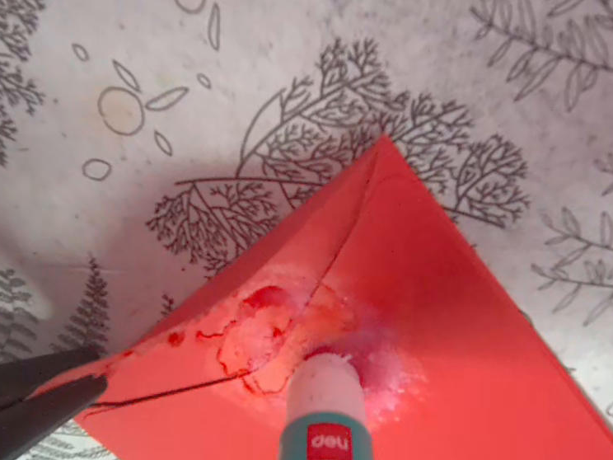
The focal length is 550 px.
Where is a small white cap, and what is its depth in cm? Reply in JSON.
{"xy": [324, 387], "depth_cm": 11.0}
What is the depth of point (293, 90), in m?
0.10
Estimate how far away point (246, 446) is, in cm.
14.3
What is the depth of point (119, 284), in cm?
12.8
